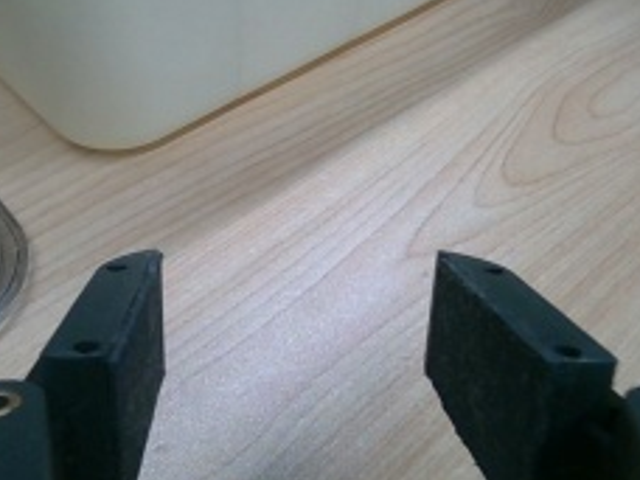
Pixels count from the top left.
**Question:** I want to know how far point (x=416, y=414) is from point (x=21, y=304). Give it in inches. Tell me briefly.
**Answer:** It's about 4.0 inches.

**Question:** From the camera, how far is point (x=68, y=245)? Give it in inches. Tell me briefly.
**Answer:** Somewhere near 6.4 inches.

**Question:** Distance between point (x=68, y=245) and point (x=147, y=183) please
Give it in inches. Tell me briefly.
**Answer:** Estimated: 1.3 inches.

**Question:** I'd like the distance from the camera to point (x=147, y=183). Give it in inches. Tell me briefly.
**Answer:** I'd estimate 7.2 inches.

**Question:** distance camera point (x=416, y=414)
Give it in inches. Tell me briefly.
**Answer:** The depth is 5.5 inches.

